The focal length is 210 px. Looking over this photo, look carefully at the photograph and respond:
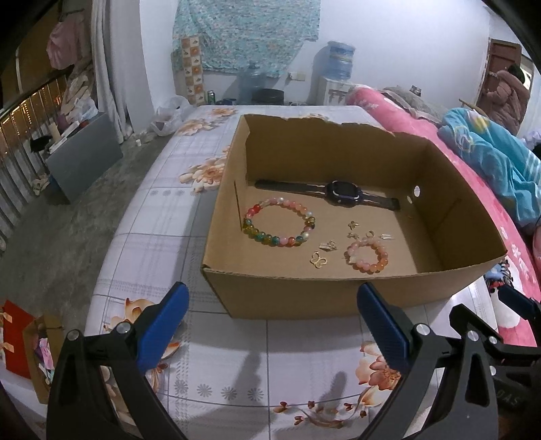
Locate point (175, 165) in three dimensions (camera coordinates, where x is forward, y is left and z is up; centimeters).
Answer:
(35.5, 18.4, 12.0)

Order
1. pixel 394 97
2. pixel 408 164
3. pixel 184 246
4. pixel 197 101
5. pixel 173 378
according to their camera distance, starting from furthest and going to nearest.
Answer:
pixel 197 101
pixel 394 97
pixel 408 164
pixel 184 246
pixel 173 378

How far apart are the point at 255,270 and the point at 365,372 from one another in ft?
0.551

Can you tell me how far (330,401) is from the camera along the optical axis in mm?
142

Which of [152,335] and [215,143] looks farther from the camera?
[215,143]

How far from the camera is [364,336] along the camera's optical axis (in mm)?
184

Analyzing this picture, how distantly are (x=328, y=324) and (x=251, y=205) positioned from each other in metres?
0.185

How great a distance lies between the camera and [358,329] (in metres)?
0.189

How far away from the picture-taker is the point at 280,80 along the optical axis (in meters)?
1.648

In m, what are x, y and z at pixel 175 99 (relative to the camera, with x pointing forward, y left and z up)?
(1.421, 0.830, 1.118)

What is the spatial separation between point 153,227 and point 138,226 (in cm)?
2.7

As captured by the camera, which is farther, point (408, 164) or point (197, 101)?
point (197, 101)

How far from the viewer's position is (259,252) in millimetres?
246

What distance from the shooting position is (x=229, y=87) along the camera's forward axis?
166.5cm

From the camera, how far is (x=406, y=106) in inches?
22.63

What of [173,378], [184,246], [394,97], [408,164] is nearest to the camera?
[173,378]

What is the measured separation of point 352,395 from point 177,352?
0.600 feet

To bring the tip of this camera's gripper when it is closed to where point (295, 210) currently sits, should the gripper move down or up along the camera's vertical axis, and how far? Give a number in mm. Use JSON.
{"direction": "up", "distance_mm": 59}

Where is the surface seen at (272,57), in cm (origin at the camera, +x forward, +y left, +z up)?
(145.4, -1.4, 159.2)

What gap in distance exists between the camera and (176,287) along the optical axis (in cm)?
9.8

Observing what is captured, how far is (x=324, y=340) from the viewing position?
184mm

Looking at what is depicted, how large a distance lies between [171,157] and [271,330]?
367mm

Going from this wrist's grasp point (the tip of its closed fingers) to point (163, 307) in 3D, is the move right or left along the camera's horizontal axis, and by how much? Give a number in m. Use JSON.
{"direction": "left", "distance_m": 0.049}

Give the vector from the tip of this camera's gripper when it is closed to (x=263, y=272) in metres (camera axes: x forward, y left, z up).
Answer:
(0.099, 0.008, -0.015)

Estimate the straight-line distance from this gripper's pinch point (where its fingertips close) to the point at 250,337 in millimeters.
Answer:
95

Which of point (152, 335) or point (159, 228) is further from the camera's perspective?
point (159, 228)

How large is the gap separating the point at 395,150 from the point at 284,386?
1.117ft
